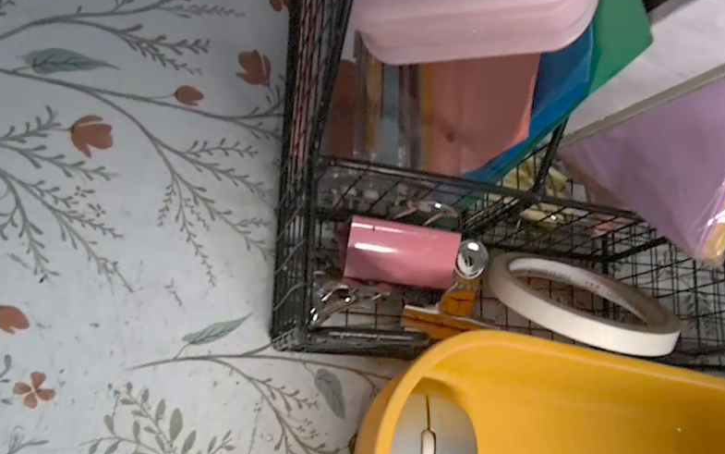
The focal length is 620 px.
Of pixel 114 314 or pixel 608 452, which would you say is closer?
pixel 114 314

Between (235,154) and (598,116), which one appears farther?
(235,154)

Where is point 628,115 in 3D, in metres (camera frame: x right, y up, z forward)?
(0.114, 0.044, 0.255)

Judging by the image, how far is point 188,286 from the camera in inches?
10.94

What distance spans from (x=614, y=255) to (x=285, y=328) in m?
0.184

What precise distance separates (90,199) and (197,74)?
69mm

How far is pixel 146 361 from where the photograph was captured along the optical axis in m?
0.266

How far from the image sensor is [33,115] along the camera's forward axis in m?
0.277

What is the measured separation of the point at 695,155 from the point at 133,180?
226 mm

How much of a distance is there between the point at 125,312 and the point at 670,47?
0.228m

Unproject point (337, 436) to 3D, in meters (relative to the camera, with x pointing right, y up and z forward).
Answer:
(-0.010, -0.090, 0.281)

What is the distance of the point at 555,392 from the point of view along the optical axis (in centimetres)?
30.5

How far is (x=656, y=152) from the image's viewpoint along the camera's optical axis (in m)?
0.240

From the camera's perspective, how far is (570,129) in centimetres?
28.0

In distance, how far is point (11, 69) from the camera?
279 mm

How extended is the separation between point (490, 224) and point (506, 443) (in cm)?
10.4

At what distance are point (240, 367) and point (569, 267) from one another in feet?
0.541

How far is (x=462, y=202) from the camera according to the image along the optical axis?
255mm

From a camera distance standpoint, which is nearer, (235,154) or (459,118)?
(459,118)

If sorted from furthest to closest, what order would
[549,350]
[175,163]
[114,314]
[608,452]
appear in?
[608,452] → [175,163] → [114,314] → [549,350]

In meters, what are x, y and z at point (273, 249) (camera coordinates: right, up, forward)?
(-0.038, -0.011, 0.292)

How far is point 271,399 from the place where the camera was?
277 millimetres

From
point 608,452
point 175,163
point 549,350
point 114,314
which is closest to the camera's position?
point 549,350
